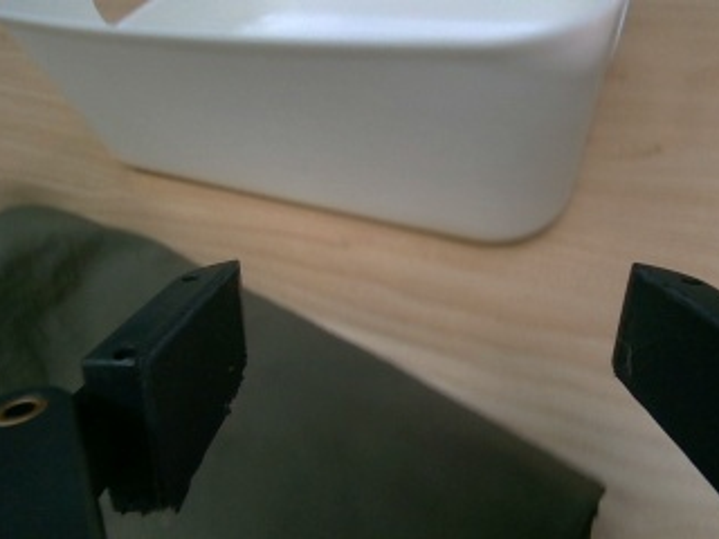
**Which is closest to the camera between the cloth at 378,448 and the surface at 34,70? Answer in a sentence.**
Of the cloth at 378,448 and the surface at 34,70, nearest the camera position is the cloth at 378,448.

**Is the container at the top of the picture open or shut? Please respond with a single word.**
Open

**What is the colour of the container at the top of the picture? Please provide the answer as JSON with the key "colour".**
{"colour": "white"}

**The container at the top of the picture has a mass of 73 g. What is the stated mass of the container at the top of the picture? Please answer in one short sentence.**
The container has a mass of 73 g.

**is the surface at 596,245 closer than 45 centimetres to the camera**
yes

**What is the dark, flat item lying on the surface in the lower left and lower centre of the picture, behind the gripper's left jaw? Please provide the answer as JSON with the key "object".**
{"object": "cloth"}

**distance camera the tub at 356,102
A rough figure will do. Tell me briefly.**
The depth of the tub at 356,102 is 17 centimetres.

